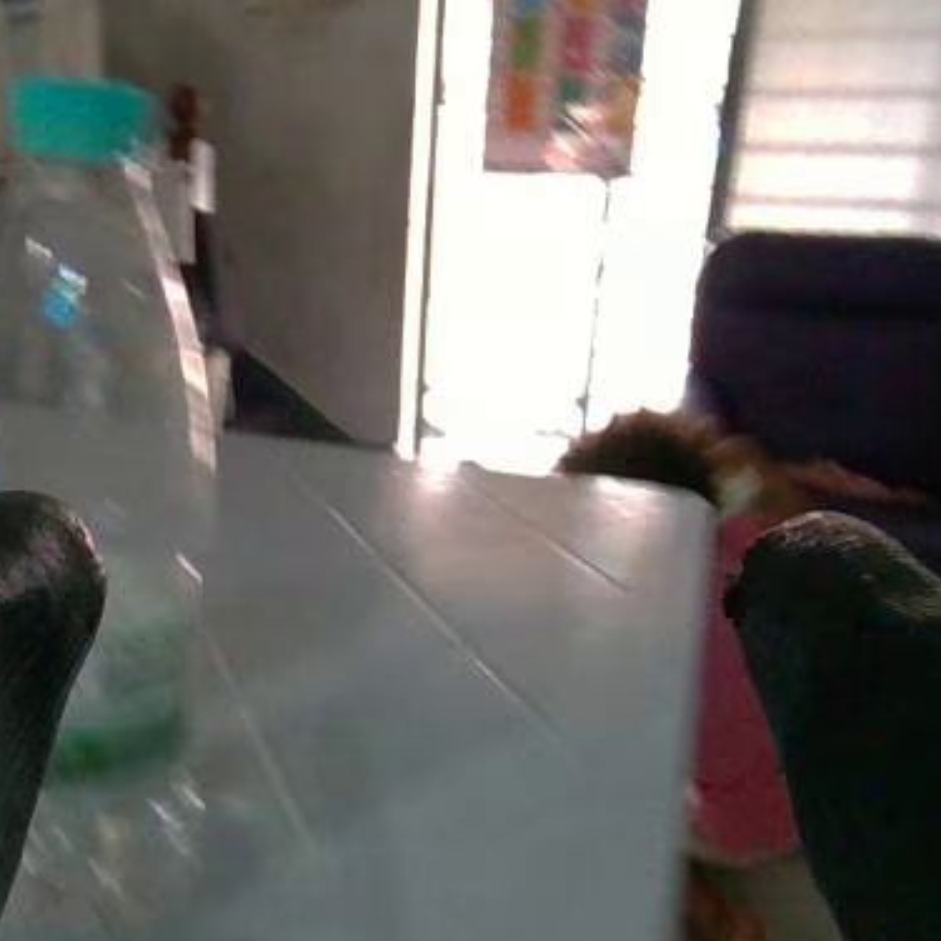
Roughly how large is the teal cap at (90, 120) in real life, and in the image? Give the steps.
Actual size ≈ 3.2 cm
Endpoints: (10, 116), (150, 123)
Size in pixels = sqrt((150 - 10)^2 + (123 - 116)^2) = 140 px
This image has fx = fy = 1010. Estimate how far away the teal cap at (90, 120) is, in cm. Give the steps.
Depth = focal length * actual size / size in pixels = 1010 * 3.2 / 140 = 23.1 cm
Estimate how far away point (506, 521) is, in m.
0.611
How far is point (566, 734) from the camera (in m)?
0.370
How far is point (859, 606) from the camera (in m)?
0.082
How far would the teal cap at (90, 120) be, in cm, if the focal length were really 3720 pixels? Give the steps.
Depth = focal length * actual size / size in pixels = 3720 * 3.2 / 140 = 85.0 cm
